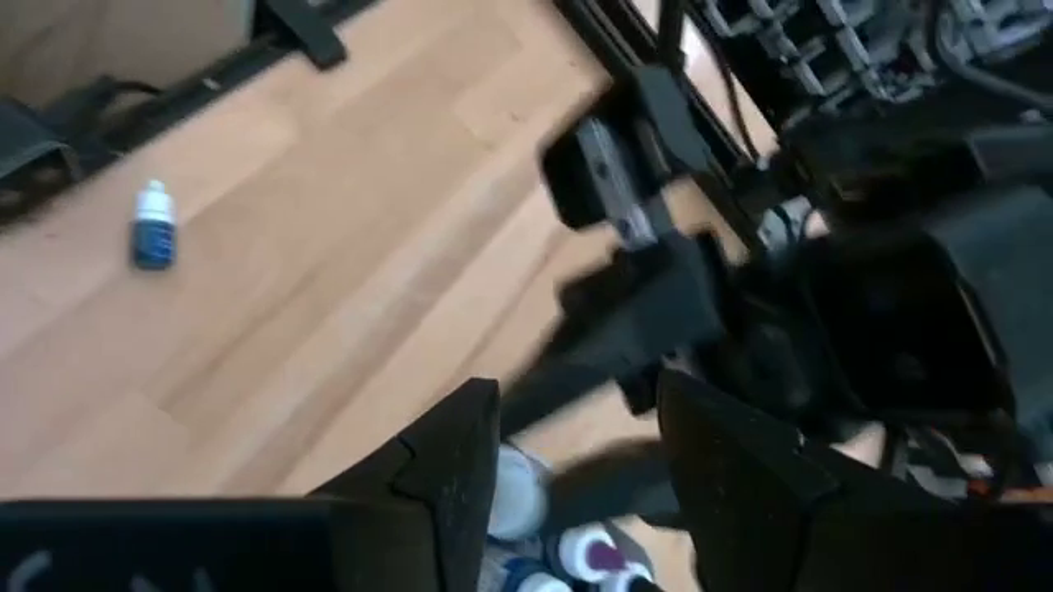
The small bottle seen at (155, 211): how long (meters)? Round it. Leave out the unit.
0.05
